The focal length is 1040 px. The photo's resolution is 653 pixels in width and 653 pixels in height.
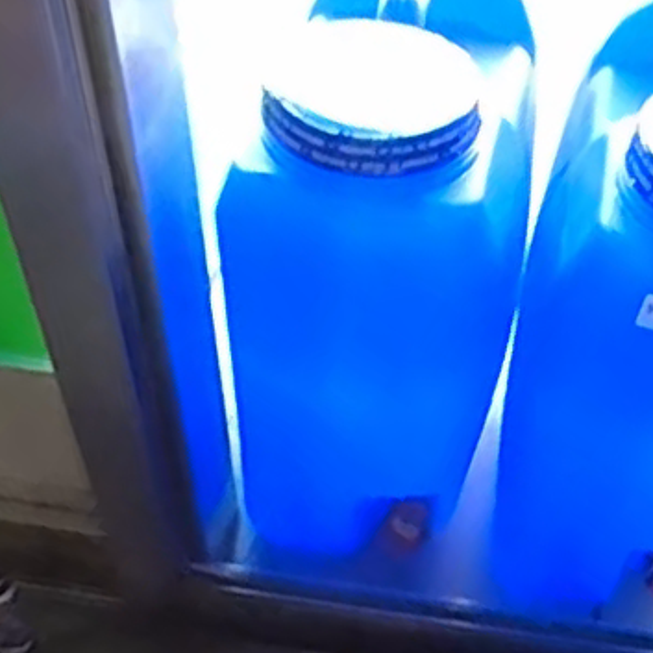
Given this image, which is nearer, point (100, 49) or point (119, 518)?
point (100, 49)

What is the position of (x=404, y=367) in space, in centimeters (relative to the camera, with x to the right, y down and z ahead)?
(5.2, 2.7, 69.0)

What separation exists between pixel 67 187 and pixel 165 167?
143 mm

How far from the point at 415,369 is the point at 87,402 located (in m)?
0.210

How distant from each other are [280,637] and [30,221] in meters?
0.435

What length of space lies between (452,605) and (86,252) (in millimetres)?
424

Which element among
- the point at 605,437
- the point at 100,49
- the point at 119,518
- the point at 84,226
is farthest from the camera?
the point at 119,518

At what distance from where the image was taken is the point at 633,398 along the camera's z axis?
2.098ft

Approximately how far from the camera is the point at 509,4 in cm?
75.1

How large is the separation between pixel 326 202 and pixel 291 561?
0.338 m

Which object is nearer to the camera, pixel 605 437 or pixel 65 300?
pixel 65 300

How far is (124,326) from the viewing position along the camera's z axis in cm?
59.7

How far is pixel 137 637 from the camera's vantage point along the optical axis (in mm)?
835

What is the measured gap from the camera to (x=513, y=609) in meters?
0.795

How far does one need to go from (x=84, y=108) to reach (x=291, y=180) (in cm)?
14.1

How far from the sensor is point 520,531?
31.61 inches

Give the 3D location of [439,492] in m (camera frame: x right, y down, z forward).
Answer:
(0.092, 0.136, 0.838)

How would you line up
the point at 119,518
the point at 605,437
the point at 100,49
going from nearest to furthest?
the point at 100,49
the point at 605,437
the point at 119,518

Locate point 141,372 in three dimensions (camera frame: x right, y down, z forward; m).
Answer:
(-0.109, 0.028, 0.632)

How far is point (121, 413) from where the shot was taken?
2.207ft

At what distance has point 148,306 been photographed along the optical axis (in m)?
0.590

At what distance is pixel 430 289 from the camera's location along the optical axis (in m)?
0.635

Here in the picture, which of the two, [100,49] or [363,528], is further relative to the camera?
[363,528]
